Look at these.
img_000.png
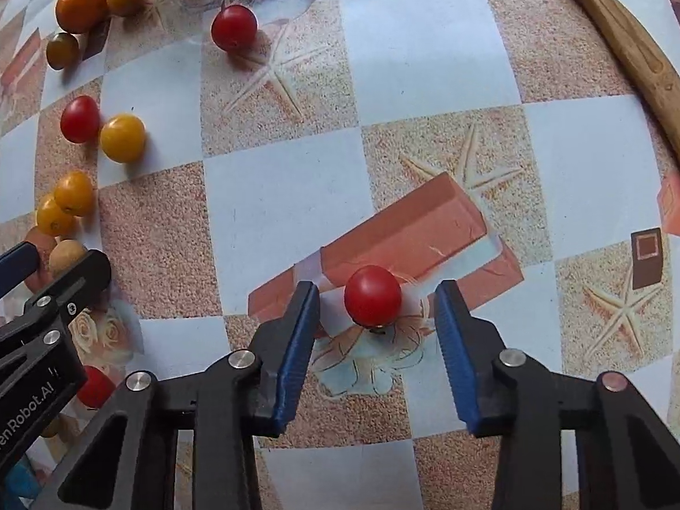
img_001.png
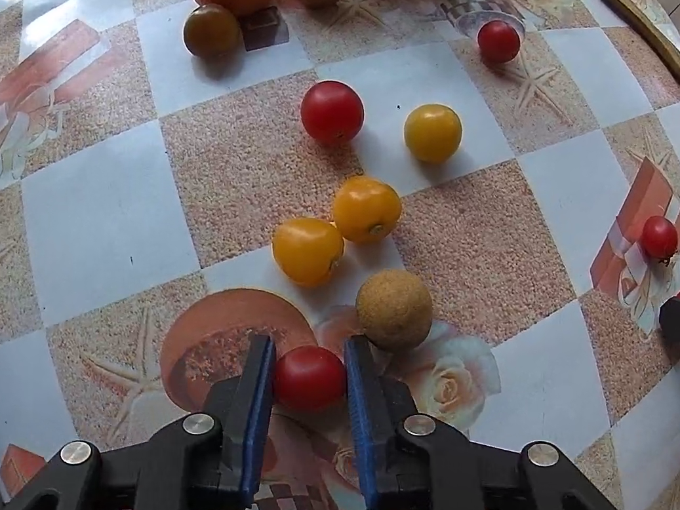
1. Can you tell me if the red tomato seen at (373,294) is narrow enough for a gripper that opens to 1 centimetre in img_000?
No
